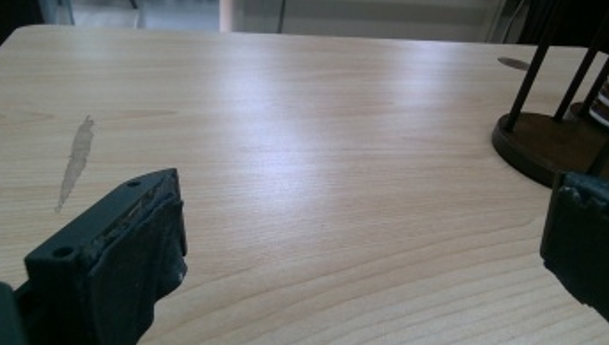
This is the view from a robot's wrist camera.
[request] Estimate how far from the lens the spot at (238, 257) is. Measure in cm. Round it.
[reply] In camera coordinates, the spot at (238, 257) has a depth of 17 cm.
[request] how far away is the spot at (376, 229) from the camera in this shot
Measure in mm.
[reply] Looking through the camera, the spot at (376, 229) is about 192 mm away.
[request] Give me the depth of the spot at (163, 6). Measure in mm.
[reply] From the viewpoint of this photo, the spot at (163, 6) is 3035 mm away.
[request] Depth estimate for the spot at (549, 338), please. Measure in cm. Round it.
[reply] Seen from the camera, the spot at (549, 338) lies at a depth of 15 cm.
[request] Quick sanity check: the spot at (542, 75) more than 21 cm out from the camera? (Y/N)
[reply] Y.
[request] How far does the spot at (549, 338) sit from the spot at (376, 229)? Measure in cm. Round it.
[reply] As the crow flies, the spot at (376, 229) to the spot at (549, 338) is 9 cm.
